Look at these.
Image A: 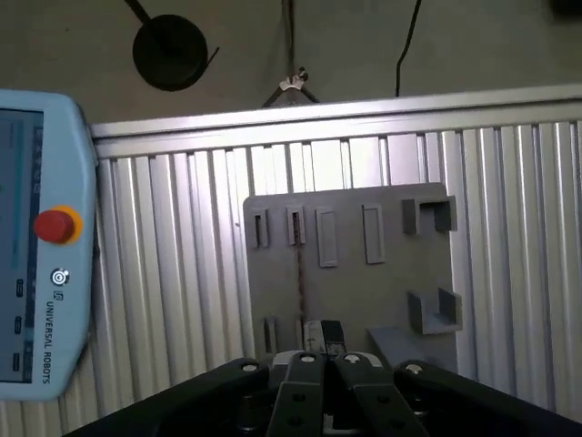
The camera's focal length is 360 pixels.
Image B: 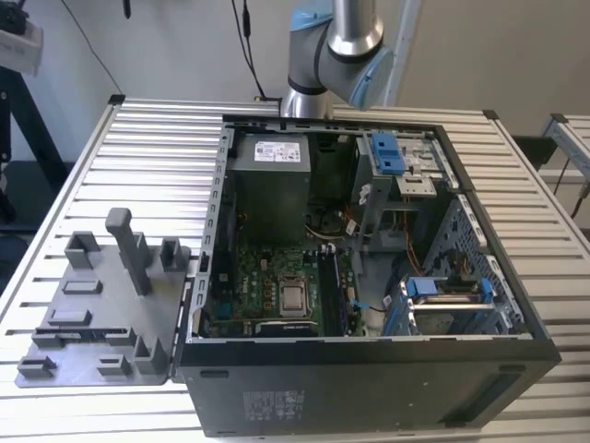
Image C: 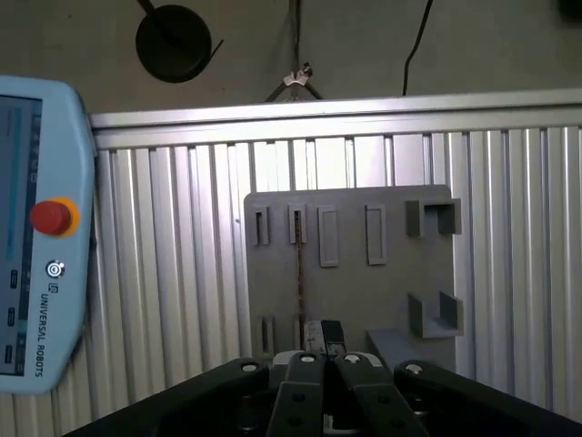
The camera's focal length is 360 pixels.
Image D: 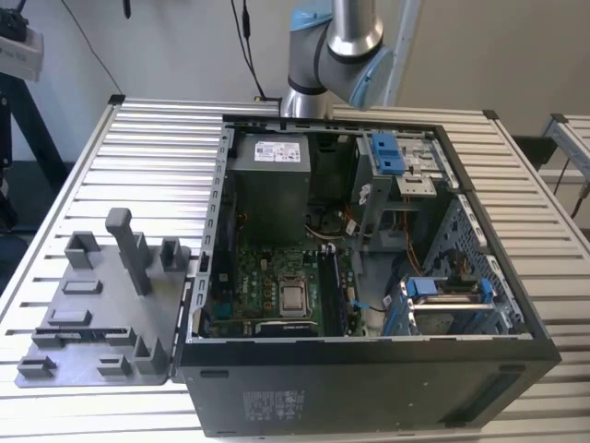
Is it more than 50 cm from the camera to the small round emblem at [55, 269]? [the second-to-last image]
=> No.
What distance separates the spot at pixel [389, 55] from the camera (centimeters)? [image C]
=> 114.3 cm.
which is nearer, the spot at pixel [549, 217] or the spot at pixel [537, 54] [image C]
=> The spot at pixel [549, 217].
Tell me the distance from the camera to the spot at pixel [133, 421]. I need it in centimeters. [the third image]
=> 8.5 cm.
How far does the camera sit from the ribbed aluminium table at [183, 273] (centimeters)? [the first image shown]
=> 37.2 cm.
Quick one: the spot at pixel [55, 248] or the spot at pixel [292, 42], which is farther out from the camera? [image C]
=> The spot at pixel [292, 42].
